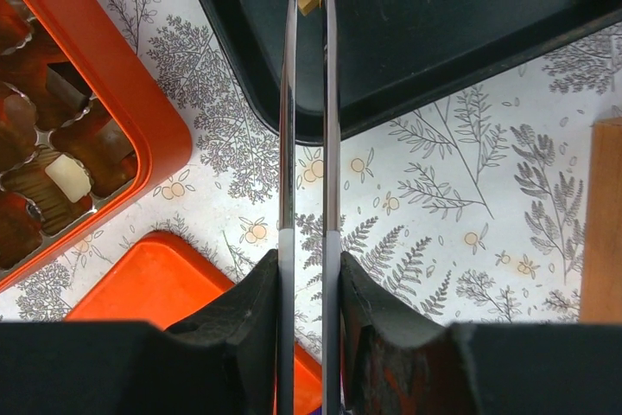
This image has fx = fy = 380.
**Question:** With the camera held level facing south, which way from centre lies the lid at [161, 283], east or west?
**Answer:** East.

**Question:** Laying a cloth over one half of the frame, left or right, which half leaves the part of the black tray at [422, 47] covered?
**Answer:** Right.

